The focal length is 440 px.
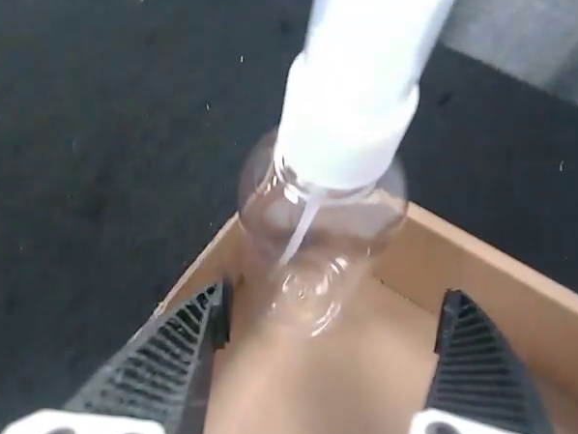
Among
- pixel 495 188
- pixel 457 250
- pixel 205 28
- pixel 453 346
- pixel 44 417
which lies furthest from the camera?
pixel 205 28

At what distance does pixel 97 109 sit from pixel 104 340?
0.12m

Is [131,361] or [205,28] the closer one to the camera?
[131,361]

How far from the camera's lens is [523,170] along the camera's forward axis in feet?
0.69

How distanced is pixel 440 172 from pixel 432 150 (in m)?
0.01

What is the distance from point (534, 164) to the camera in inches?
8.40

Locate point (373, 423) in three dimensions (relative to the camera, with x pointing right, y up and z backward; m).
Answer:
(0.031, -0.075, -0.162)

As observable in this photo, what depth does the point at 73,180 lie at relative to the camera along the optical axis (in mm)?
205

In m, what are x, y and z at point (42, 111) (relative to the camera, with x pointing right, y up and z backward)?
(-0.126, 0.054, -0.221)

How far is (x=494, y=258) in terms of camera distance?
13.7 centimetres

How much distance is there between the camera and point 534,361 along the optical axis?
0.16 meters

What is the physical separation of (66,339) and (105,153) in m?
0.09

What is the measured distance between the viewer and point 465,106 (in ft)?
0.74

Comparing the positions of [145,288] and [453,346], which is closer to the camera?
[453,346]

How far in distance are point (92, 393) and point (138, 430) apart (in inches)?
0.61

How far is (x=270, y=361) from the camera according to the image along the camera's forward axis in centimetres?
16.8

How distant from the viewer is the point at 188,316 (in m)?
0.11
